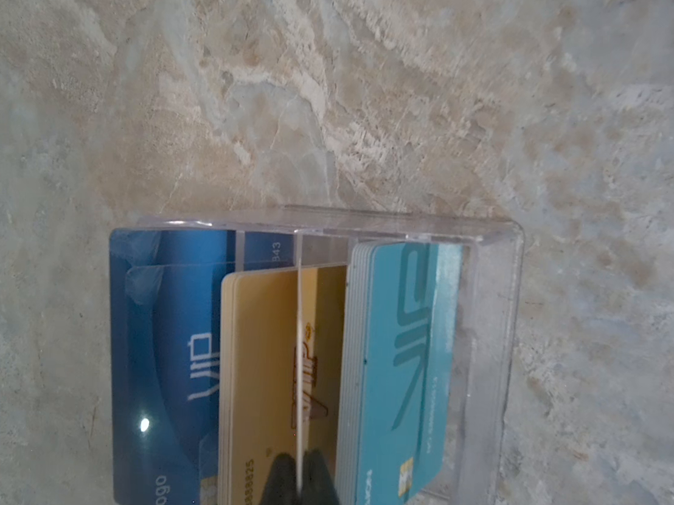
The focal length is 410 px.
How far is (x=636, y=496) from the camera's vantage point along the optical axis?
0.515ft

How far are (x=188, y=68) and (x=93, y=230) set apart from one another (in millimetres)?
95

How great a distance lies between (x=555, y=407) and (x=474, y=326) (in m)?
0.039

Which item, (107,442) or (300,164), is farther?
(107,442)

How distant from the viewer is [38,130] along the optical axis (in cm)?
20.8

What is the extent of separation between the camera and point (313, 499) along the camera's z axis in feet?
0.249

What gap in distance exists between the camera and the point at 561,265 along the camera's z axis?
153mm

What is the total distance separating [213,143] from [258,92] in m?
0.031

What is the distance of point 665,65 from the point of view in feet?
0.453

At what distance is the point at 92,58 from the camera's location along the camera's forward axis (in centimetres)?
19.3

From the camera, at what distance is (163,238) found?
117 mm

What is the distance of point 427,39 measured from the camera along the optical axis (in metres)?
0.154

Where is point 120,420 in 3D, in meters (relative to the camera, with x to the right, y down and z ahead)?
(-0.067, 0.048, 0.121)

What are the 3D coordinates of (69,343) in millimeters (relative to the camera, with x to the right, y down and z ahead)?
(-155, 49, 221)

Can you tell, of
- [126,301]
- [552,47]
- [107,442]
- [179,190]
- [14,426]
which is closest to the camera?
[126,301]

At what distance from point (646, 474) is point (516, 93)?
0.132 metres

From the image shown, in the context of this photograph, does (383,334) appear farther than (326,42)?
No

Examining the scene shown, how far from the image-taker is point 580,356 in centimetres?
15.5

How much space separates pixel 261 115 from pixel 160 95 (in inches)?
2.15

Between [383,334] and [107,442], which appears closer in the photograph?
[383,334]

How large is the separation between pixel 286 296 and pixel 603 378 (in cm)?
11.7

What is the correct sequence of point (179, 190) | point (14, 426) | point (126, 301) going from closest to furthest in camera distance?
point (126, 301) < point (179, 190) < point (14, 426)

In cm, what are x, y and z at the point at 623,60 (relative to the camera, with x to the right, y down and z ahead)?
(9.2, -5.8, 14.0)
